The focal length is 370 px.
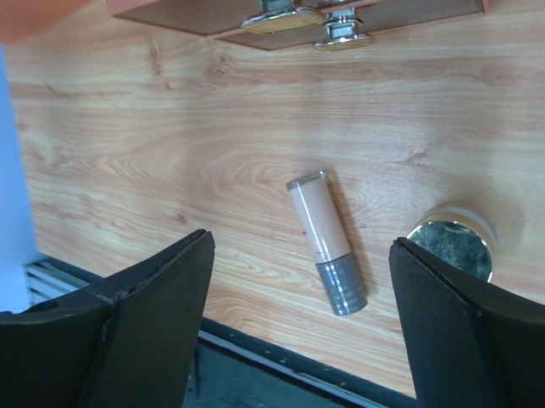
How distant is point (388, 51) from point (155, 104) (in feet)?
0.83

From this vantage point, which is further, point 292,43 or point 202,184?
point 202,184

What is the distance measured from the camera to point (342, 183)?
297 millimetres

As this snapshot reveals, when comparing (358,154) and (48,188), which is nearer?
(358,154)

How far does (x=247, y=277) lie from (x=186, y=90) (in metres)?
0.20

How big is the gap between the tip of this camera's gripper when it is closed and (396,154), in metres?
0.15

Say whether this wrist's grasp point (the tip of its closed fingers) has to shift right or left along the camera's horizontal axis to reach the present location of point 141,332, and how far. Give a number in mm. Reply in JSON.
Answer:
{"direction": "left", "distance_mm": 42}

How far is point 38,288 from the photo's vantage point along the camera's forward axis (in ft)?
2.10

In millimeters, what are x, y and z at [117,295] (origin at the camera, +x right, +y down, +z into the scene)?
(-35, 21, 87)

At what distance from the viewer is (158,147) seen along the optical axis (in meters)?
0.41

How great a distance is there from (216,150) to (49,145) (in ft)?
1.01

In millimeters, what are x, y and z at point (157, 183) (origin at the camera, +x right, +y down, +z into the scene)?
(-129, -24, 426)

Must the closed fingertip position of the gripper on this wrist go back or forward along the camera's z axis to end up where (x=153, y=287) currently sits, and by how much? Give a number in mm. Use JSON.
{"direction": "back", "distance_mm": 53}

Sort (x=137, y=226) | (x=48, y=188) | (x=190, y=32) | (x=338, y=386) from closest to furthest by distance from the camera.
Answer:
(x=190, y=32) → (x=338, y=386) → (x=137, y=226) → (x=48, y=188)

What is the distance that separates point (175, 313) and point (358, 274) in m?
0.21

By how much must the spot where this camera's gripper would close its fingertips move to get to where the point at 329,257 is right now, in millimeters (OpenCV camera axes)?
(34, 25, 137)

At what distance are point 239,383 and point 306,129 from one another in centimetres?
29.9

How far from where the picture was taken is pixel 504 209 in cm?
23.4

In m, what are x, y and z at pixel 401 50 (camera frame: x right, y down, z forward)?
(0.091, -0.108, 0.249)

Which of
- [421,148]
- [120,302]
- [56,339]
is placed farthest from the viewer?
[421,148]

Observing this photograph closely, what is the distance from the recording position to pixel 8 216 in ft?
2.01

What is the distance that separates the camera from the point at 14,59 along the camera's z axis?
53.6cm

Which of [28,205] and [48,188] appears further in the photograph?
[28,205]

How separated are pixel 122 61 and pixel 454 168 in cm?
36.1

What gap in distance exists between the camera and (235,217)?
0.37 metres

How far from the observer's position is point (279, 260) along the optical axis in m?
0.35

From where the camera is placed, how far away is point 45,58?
493 mm
